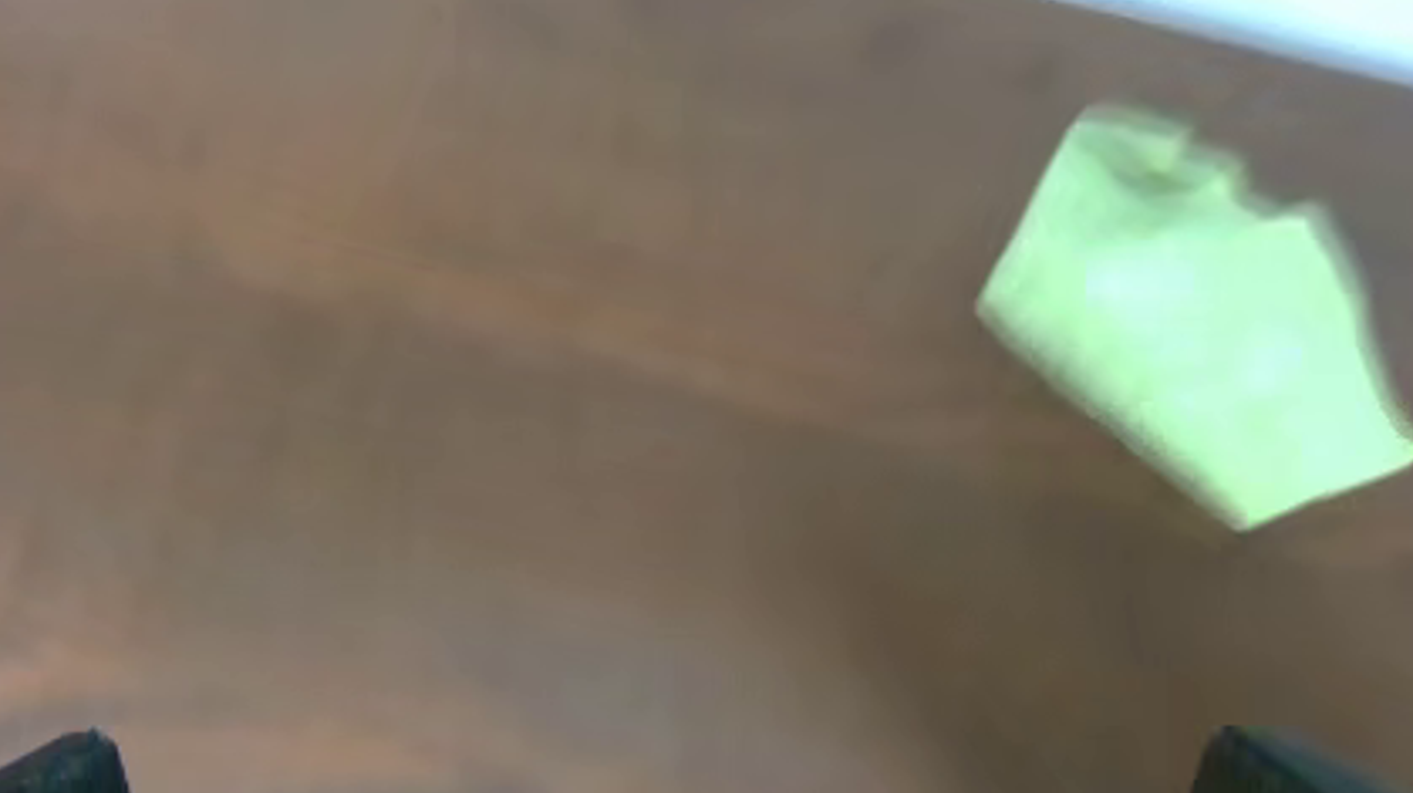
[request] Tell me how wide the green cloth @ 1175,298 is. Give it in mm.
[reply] Approximately 209 mm.
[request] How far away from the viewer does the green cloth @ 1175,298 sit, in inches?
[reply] Approximately 19.5 in.
